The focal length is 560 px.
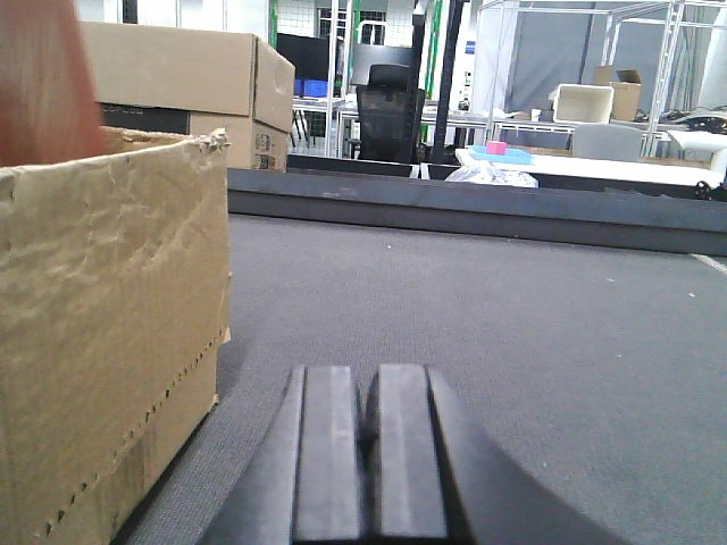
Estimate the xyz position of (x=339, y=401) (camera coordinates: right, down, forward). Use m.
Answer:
(-0.004, 0.026, 0.097)

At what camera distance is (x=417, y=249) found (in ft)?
2.839

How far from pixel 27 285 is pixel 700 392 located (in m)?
0.509

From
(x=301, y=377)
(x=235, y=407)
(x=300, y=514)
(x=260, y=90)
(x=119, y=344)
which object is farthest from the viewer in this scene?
(x=260, y=90)

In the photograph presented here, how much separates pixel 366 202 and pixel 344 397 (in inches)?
35.85

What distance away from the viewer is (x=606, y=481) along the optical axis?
0.364 metres

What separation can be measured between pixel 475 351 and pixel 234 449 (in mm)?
256

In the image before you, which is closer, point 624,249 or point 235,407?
point 235,407

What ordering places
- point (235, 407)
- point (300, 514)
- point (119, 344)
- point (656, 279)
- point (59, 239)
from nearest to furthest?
point (300, 514) < point (59, 239) < point (119, 344) < point (235, 407) < point (656, 279)

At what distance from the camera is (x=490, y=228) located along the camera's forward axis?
1000mm

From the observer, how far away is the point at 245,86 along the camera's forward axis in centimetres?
94.6

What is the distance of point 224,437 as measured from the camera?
0.381 meters

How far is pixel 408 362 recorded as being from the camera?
506 mm

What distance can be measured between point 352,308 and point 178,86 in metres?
0.580

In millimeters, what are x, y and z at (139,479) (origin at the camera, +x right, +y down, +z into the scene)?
(-119, 121, 303)

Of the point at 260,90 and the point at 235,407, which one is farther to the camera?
the point at 260,90

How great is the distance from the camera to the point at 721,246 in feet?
3.166

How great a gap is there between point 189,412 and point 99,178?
19.1cm

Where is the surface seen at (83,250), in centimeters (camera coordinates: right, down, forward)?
(-11.2, -0.1, 22.7)

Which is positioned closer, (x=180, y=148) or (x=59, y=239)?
(x=59, y=239)

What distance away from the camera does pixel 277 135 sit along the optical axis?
112.5 cm

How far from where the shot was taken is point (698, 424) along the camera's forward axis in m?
0.436

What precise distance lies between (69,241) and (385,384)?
0.166 m
